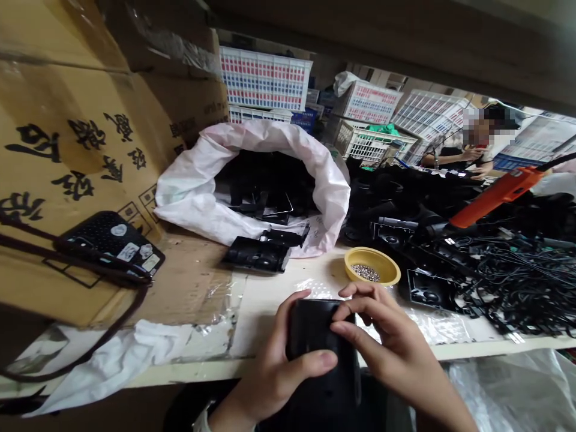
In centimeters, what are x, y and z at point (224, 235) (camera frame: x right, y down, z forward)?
(-12.4, 5.0, 39.1)

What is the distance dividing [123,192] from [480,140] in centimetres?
167.3

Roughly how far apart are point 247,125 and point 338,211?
267 mm

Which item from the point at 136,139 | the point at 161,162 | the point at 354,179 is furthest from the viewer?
the point at 354,179

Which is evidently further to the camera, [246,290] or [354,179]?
[354,179]

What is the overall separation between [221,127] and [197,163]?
91mm

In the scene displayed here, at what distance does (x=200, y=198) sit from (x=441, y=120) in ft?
6.847

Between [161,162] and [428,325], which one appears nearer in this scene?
[428,325]

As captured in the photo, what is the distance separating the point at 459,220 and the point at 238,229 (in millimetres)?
440

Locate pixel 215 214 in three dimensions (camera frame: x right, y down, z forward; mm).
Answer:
(-136, -4, 380)

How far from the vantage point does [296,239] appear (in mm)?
431

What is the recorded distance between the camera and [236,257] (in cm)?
37.1

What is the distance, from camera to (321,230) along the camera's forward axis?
463 mm

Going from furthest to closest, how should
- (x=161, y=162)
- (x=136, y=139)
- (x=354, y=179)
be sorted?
1. (x=354, y=179)
2. (x=161, y=162)
3. (x=136, y=139)

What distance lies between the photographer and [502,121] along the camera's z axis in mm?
1010

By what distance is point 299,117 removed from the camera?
2870mm

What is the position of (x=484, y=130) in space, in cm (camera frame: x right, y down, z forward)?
(119.1, -68.2, 101.7)

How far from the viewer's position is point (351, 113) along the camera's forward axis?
2032mm

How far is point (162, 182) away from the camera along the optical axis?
14.38 inches

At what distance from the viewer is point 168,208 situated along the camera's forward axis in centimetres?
36.6

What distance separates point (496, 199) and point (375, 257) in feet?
0.805

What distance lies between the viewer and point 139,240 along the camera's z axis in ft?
1.015

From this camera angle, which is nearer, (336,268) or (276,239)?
(336,268)
